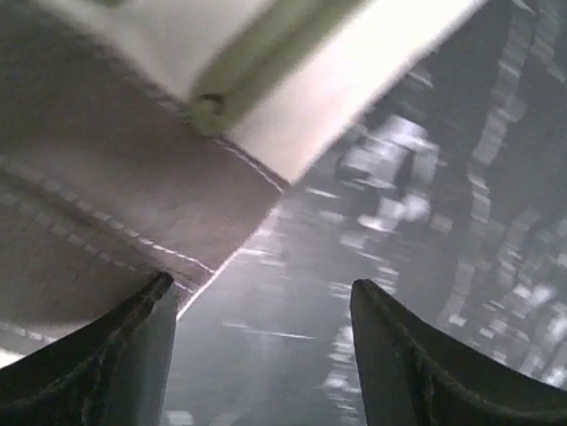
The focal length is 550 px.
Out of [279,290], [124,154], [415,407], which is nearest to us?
[415,407]

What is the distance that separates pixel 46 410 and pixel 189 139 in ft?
0.262

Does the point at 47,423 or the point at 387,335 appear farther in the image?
the point at 387,335

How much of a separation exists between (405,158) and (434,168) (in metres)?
0.015

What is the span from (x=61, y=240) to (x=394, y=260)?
116 mm

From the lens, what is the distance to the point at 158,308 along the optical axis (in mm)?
125

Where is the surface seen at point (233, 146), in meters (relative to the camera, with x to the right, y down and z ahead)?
(-0.013, -0.017, 0.138)

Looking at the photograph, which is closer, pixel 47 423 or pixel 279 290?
pixel 47 423

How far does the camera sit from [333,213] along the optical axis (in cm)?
16.9

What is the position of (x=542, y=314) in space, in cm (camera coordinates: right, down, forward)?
(13.4, 5.2, 28.3)

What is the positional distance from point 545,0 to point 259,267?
0.117 m

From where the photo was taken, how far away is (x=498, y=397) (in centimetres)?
6.9

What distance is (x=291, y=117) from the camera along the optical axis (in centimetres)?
14.1

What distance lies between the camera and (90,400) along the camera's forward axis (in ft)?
0.258

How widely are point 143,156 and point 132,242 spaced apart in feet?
0.080

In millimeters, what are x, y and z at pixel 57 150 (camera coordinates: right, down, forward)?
(-49, -14, 117)

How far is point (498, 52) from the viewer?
0.546 feet

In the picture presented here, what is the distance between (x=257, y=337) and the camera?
18.3 centimetres

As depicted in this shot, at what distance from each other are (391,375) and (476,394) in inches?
1.24

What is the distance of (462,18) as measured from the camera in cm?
15.1

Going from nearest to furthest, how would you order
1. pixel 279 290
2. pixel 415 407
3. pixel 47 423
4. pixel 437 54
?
1. pixel 47 423
2. pixel 415 407
3. pixel 437 54
4. pixel 279 290

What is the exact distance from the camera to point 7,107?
10.7cm
